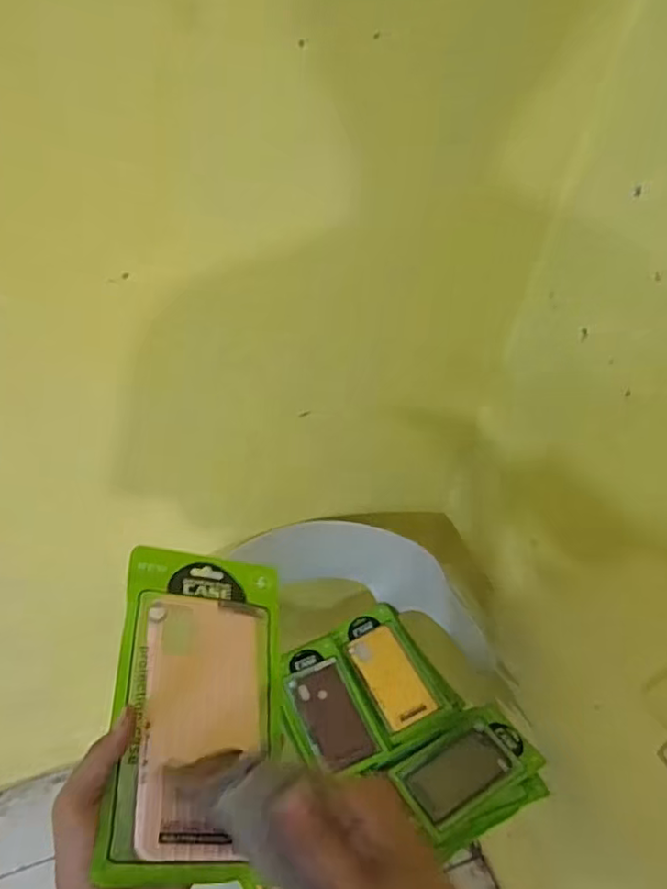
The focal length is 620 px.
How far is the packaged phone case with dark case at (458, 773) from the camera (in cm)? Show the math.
Opposite edges: (415, 816), (528, 740)
Real span: about 20.2 cm
Span in the image = sqrt((528 - 415)^2 + (816 - 740)^2) = 136 px
Depth = focal length * real span / span in the image = 620 * 20.2 / 136 = 92.1 cm
